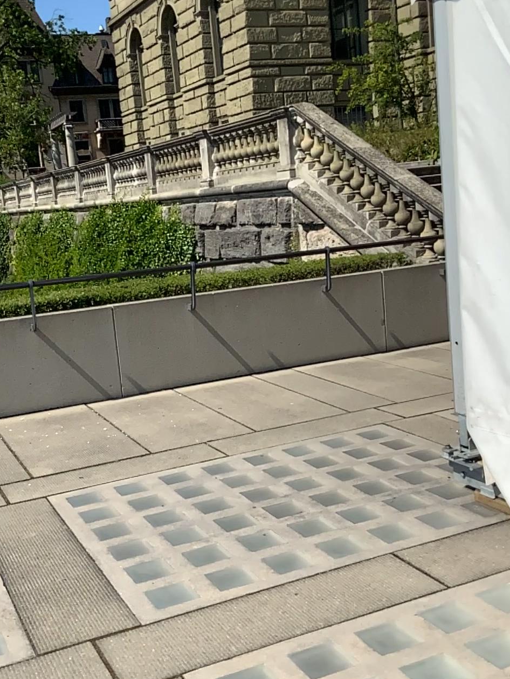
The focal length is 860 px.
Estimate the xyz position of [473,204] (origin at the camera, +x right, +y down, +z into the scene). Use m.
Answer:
(1.00, -0.62, 3.94)

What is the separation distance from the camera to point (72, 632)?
3256 mm

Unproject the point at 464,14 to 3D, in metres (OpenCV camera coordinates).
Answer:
(0.92, -1.42, 3.74)

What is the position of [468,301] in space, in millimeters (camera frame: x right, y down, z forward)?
(993, -178, 4001)

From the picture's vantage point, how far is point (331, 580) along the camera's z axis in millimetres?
3518

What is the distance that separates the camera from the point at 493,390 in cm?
398

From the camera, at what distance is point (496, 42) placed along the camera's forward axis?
11.8 ft

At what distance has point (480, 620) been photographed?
309cm

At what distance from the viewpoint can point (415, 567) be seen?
3564 mm

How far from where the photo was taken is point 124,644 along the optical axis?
313 centimetres

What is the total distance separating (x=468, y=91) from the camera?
3837 mm

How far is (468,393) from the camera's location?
13.4ft
